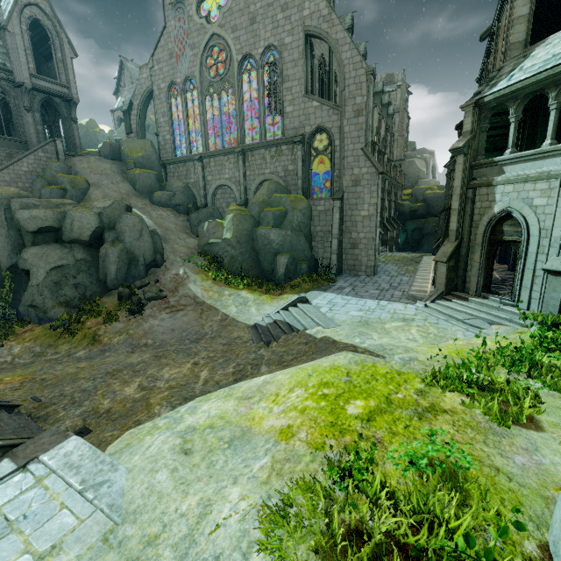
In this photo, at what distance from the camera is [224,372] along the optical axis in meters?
10.5

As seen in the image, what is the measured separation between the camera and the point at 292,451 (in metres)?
4.66

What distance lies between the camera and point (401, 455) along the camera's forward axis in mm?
4082

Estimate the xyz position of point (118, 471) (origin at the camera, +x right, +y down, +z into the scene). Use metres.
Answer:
(-3.11, 3.66, 5.39)

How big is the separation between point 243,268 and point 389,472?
17831mm

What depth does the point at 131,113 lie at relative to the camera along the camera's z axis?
3052 centimetres

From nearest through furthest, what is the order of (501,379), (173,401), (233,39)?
(501,379) → (173,401) → (233,39)

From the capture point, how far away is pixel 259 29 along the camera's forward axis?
22031 millimetres

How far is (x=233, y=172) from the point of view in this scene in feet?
84.1

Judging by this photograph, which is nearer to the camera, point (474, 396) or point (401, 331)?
point (474, 396)

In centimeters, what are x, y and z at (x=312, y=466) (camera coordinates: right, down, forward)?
(48, 278, 419)

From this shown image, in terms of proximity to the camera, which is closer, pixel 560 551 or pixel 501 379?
pixel 560 551

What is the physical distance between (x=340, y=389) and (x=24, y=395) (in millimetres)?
10309

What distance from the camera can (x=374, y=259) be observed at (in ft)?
69.5

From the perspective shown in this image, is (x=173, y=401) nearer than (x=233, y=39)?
Yes

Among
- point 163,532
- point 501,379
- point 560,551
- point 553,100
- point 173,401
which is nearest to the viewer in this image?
point 560,551

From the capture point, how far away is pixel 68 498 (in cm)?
493

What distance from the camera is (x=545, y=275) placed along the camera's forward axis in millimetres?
9828

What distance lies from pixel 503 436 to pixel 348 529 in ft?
10.1

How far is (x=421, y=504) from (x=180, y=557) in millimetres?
3137

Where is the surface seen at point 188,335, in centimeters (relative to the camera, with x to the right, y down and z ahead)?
(-494, 293, 1498)

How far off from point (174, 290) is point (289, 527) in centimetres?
1661

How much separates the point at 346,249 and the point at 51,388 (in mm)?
19177
